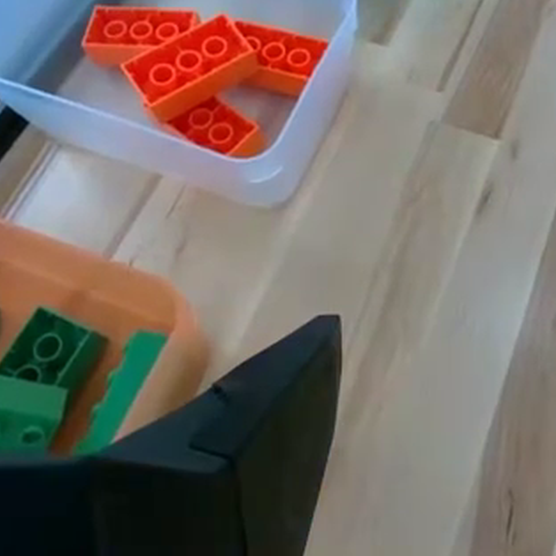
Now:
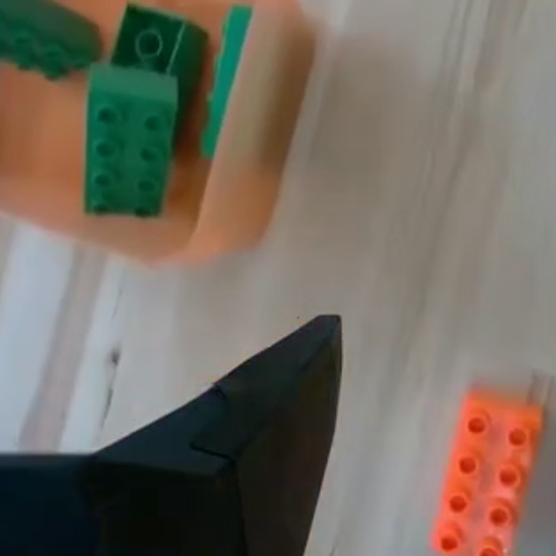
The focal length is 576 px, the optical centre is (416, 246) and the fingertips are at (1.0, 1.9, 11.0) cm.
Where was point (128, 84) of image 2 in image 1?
[17, 398]
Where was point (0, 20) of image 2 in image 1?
out of view
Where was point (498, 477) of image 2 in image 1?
out of view
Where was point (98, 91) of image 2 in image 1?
out of view
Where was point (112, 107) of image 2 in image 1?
out of view
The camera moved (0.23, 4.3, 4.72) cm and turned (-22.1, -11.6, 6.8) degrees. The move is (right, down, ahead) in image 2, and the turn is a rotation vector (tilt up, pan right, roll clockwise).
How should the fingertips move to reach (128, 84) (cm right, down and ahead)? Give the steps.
Same point in image 1: (17, 398)
Lens distortion: small
With the camera's turn undone = (17, 398) rotated by (22.1, 11.6, -6.8) degrees = (186, 202)
Parallax in y = 202 - 84 = 118 px
Pixels from centre = 202 - 246 = -44 px
Depth = (focal length * move down - pixels from centre * move ahead) / parallax = (576 * 4.3 - (-44) * 4.72) / 118 = (2476.8 - (-207.68)) / 118 = 2684.48 / 118 = 22.7 cm
Right of the camera = (x - centre x) * depth / focal length = (128 - 416) * 22.7 / 576 = -11.3 cm
Down from the camera = (y - centre y) * depth / focal length = (84 - 246) * 22.7 / 576 = -6.4 cm
Offset = (right, down, depth) - fingertips = (-11.3, -6.4, 22.7) - (1.0, 1.9, 11.0) = (-12.3, -8.3, 11.7) cm
Is that point where the fingertips would close? no
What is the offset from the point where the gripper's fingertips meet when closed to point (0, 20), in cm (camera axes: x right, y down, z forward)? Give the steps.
Same point in image 1: out of view, so can't triangulate
Depth by eye ≈ 22.6 cm
Right of the camera ≈ -16.6 cm
Down from the camera ≈ -9.0 cm
Offset = (right, down, depth) - fingertips = (-16.6, -9.0, 22.6) - (1.0, 1.9, 11.0) = (-17.6, -10.9, 11.6) cm
Is that point where the fingertips would close? no
